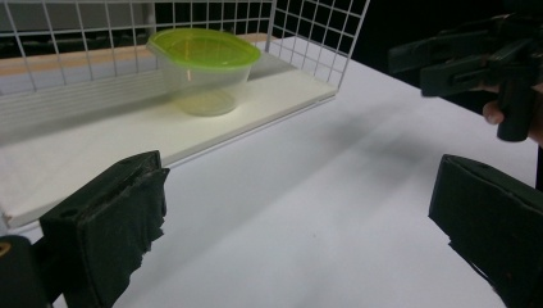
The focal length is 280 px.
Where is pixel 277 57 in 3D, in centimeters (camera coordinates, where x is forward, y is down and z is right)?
(47.6, -16.6, 1.0)

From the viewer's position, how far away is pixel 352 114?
0.393 metres

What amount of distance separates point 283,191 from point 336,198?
0.049 metres

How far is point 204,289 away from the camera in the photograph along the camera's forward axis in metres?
0.169

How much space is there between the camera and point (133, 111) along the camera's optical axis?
27.5cm

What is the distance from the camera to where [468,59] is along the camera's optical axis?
20.2 cm

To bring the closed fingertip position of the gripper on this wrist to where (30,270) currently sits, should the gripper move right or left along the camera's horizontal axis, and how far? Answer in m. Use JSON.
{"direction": "left", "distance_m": 0.054}

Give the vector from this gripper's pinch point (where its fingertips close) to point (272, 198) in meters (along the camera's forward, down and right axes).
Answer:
(0.126, 0.030, -0.009)

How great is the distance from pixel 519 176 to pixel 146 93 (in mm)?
460

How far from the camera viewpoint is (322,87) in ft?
1.353

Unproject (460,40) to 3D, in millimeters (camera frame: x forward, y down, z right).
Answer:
(260, -107, 178)

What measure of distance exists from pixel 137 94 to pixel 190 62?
9.5cm

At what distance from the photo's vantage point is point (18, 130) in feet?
0.731

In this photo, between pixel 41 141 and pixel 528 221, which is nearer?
pixel 528 221

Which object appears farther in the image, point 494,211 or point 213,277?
point 213,277

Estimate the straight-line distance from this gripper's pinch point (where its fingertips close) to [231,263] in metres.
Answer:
0.104

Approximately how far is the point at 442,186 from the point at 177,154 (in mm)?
208

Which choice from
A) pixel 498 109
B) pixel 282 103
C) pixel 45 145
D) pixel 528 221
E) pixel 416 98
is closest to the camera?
pixel 528 221

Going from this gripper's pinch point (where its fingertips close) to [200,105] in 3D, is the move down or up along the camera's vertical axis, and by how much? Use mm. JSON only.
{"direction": "up", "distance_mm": 56}

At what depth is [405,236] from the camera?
233 mm

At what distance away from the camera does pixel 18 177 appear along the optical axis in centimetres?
18.8

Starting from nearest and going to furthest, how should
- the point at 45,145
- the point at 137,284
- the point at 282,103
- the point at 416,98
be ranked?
the point at 137,284 → the point at 45,145 → the point at 282,103 → the point at 416,98

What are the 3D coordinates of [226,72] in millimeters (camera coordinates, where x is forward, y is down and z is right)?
(259, -76, -43)

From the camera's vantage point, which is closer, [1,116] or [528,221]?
[528,221]

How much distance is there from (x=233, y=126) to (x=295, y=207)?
10.9 cm

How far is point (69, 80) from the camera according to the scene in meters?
0.295

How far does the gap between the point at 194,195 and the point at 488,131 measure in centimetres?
46.2
